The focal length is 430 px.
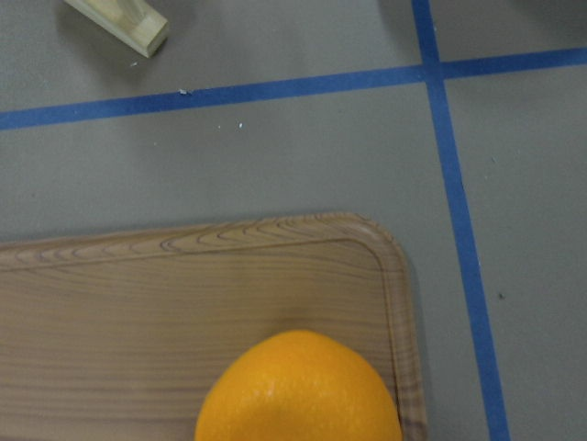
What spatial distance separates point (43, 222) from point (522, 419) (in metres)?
0.262

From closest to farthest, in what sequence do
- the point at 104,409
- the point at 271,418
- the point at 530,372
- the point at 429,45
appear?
the point at 271,418
the point at 104,409
the point at 530,372
the point at 429,45

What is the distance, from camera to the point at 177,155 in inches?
8.87

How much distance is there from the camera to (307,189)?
0.224 meters

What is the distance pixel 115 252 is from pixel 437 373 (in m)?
0.169

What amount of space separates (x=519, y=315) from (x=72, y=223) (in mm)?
234

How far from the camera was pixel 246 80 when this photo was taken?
0.758ft

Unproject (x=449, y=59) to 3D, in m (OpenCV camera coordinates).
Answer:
(0.086, -0.090, 0.234)

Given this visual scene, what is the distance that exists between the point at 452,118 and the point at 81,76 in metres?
0.202

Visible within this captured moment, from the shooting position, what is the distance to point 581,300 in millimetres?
219

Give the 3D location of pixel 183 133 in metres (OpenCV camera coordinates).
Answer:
(-0.058, -0.047, 0.227)

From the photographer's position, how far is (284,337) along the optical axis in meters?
0.165

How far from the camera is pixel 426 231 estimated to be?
22.2cm

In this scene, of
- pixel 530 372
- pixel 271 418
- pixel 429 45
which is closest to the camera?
pixel 271 418

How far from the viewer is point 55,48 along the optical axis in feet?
0.760

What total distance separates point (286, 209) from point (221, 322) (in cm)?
6.6

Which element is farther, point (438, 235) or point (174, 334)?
point (438, 235)

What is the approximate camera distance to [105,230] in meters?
0.219

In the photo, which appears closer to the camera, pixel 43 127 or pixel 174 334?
pixel 174 334

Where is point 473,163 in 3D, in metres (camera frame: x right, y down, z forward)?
(0.096, -0.031, 0.227)

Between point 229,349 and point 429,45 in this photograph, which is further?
point 429,45

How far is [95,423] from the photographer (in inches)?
7.61

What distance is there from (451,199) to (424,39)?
91 millimetres
